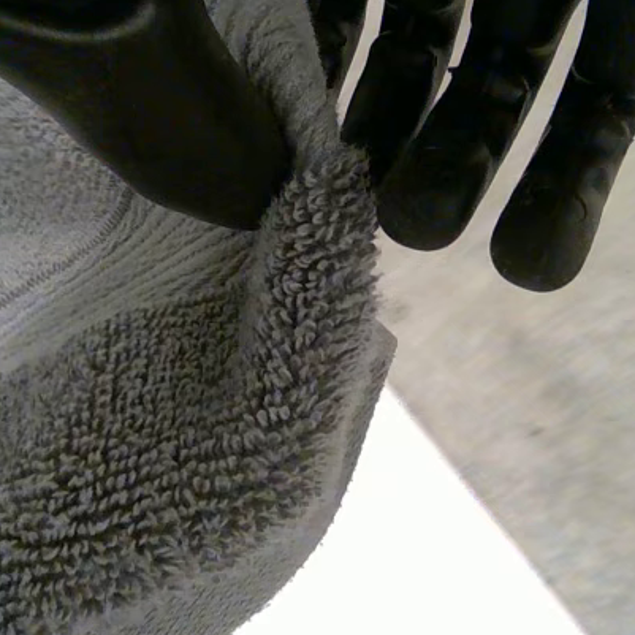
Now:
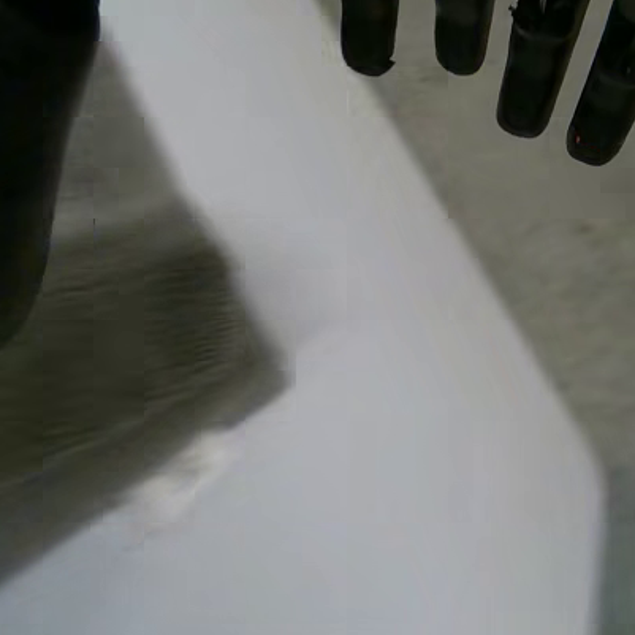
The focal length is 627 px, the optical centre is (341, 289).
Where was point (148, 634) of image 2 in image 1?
out of view
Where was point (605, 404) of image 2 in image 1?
[595, 596]
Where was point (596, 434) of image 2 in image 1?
[594, 628]
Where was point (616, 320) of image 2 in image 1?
[585, 513]
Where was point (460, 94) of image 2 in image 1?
[413, 326]
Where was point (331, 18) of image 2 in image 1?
hidden
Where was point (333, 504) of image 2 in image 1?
out of view
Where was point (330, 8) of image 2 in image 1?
hidden
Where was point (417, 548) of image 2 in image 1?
out of view
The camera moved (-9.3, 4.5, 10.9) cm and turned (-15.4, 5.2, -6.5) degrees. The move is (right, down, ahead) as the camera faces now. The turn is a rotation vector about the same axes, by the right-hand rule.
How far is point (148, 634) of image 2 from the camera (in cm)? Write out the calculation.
Same point in image 1: out of view, so can't triangulate
Depth by eye ≈ 19.5 cm
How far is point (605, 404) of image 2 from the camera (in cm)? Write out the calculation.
Same point in image 1: (595, 596)
Lens distortion: small
With the camera's turn undone = (595, 596) rotated by (15.4, -5.2, 6.5) degrees = (489, 422)
Parallax in x = 489 − 605 = -116 px
Pixels from centre = 489 − 341 = 148 px
Depth = (focal length × move right − pixels from centre × move ahead) ÷ parallax = (627 × (-9.3) − 148 × 10.9) ÷ (-116) = (-5831.1 − 1613.2) ÷ (-116) = -7444.3 ÷ (-116) = 64.2 cm
